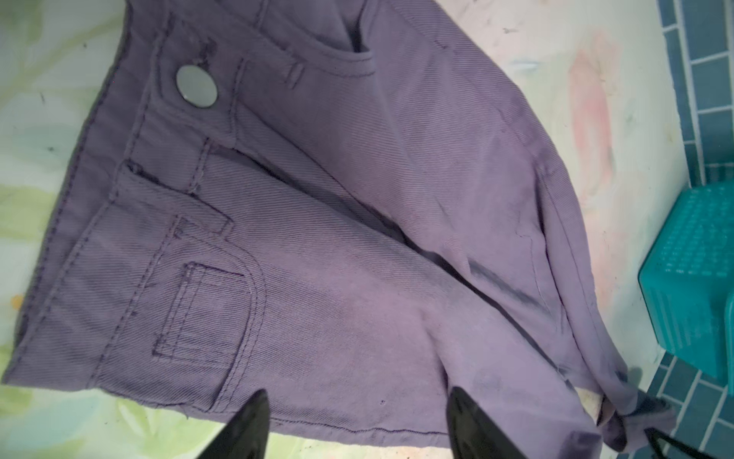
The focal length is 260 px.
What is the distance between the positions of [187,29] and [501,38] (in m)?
0.252

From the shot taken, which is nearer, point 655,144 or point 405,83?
point 405,83

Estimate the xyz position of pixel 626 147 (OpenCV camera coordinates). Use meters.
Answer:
(0.401, -0.139, 0.385)

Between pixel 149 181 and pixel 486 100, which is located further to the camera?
pixel 486 100

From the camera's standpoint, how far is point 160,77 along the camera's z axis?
0.122 metres

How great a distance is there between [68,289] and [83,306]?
1.0cm

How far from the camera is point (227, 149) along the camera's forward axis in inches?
5.83

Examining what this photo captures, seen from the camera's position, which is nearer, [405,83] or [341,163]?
[341,163]

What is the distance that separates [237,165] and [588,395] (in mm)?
687

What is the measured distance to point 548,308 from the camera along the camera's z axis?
1.175ft

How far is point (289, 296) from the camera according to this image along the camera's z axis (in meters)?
0.185

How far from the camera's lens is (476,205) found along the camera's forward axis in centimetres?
25.8

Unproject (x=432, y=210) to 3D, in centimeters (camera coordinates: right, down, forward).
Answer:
(5.5, -2.5, 19.2)

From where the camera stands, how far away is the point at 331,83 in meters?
0.150

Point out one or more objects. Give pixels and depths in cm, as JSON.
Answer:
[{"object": "waistband", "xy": [119, 190], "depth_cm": 13.0}]

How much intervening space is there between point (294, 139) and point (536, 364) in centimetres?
36.3

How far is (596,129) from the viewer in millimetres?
337

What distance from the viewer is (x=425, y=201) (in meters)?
0.187
